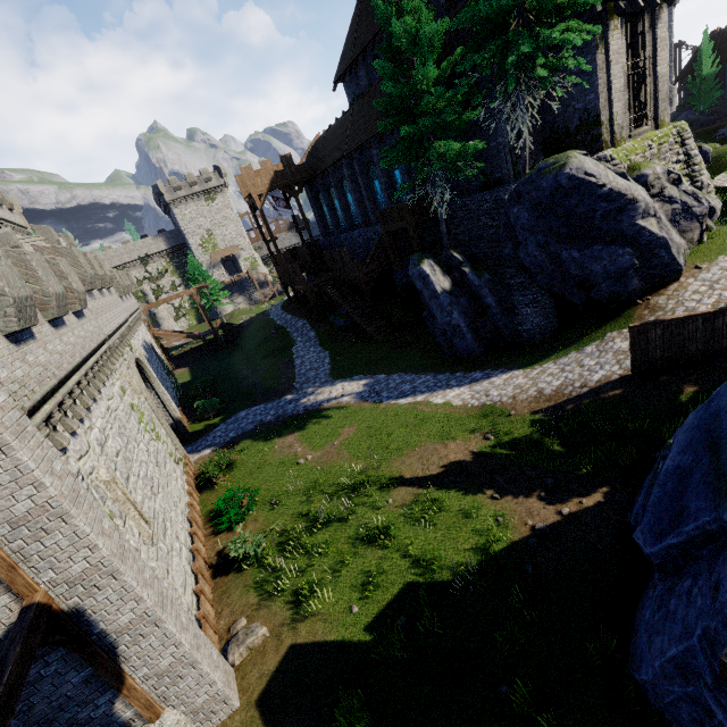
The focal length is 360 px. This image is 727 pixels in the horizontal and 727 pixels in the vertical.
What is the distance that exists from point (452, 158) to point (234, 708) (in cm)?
2162

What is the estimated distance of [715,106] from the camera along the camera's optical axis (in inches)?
1673

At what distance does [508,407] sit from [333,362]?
47.8 ft

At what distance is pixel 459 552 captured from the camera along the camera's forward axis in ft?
34.0

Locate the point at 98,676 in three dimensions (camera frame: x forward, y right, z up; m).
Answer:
(7.04, -5.14, -6.06)

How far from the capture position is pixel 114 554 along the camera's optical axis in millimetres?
6859

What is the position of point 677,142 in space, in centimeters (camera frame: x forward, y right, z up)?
(1912, 1653, 1162)

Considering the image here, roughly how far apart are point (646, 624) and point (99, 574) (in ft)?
33.7

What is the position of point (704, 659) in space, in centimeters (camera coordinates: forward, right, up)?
(510, 479, -415)

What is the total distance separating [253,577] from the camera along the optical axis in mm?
12023

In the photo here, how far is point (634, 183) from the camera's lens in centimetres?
1582

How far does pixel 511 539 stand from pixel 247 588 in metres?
8.37

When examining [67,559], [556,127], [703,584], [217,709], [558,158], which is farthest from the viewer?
[556,127]

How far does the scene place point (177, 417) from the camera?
23.9m

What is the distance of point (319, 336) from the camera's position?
1228 inches

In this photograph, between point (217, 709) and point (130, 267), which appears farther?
point (130, 267)

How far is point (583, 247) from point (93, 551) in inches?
741

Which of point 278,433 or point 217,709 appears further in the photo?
point 278,433

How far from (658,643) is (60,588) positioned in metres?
10.4

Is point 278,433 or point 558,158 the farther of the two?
point 278,433

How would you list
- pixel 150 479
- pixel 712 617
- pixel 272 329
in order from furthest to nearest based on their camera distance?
pixel 272 329, pixel 150 479, pixel 712 617

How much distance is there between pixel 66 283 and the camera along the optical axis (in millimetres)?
12094

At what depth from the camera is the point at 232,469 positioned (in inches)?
744
